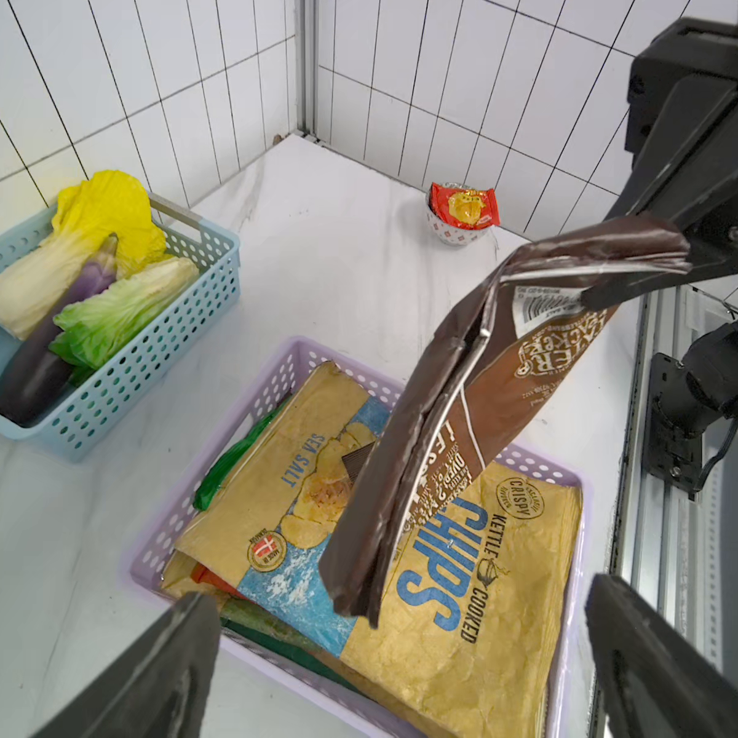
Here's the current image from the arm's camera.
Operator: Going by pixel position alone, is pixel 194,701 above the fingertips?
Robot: No.
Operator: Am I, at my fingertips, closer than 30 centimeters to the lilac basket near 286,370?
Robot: No.
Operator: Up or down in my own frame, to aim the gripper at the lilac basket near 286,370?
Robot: Down.
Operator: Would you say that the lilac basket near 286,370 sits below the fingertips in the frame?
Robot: No.
